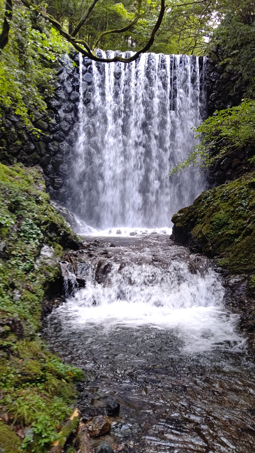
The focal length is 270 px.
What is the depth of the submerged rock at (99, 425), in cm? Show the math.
Endpoints: (88, 430), (110, 421)
Actual size ≈ 23.1 cm
Size in the image = sqrt((110 - 88)^2 + (430 - 421)^2) = 24 px
Distance from the camera = focal length * actual size / size in the image = 270 * 23.1 / 24 = 259.9 cm
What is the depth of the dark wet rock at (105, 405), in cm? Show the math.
Endpoints: (92, 398), (117, 413)
Actual size ≈ 31.5 cm
Size in the image = sqrt((117 - 92)^2 + (413 - 398)^2) = 29 px
Distance from the camera = focal length * actual size / size in the image = 270 * 31.5 / 29 = 293.3 cm
